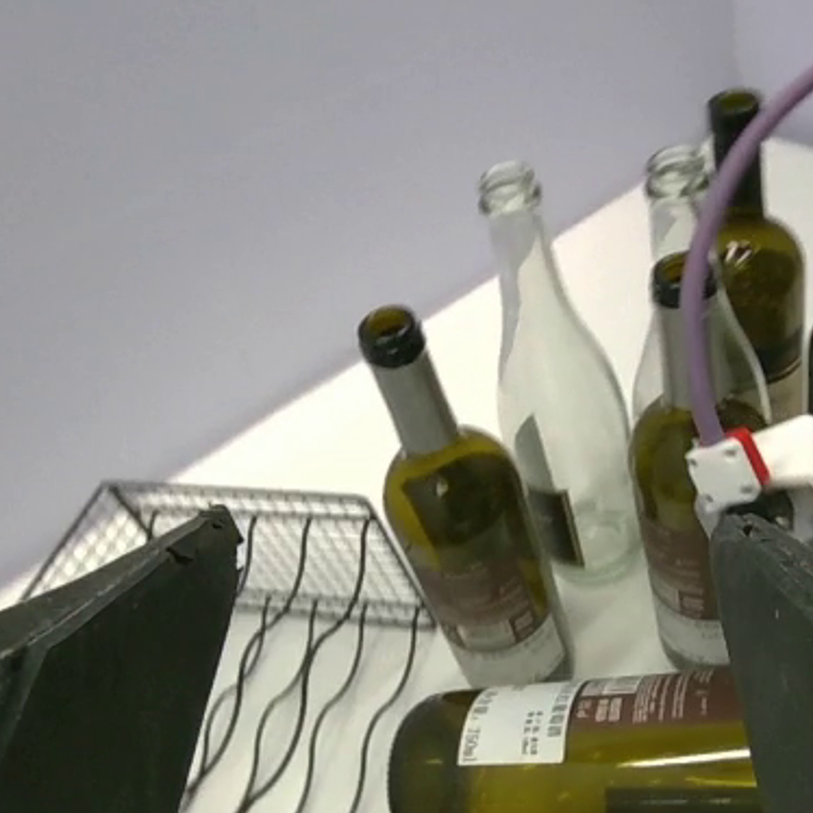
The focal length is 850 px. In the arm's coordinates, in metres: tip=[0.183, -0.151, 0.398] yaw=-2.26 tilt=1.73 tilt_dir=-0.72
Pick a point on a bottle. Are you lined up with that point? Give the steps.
Bottle: pixel (616, 777)
Where the gripper would land, going straight down: below the image
Offset right in the image ≈ 0.002 m
Offset up in the image ≈ 0.051 m
Image right, in the arm's axes = (cos(yaw), sin(yaw)) = (cos(-2.26), sin(-2.26)) = (-0.636, -0.772)
Image up, in the arm's axes = (-sin(yaw), cos(yaw)) = (0.772, -0.636)
Move = offset right * image right + offset up * image up = 0.002 * (-0.636, -0.772) + 0.051 * (0.772, -0.636) = (0.038, -0.034) m
New position = tip + move = (0.183, -0.151) + (0.038, -0.034) = (0.221, -0.185) m
Length of the move = sqrt(0.038^2 + (-0.034)^2) = 0.051 m
Lined up (within 0.02 m)? 0.051 >= 0.02, so no
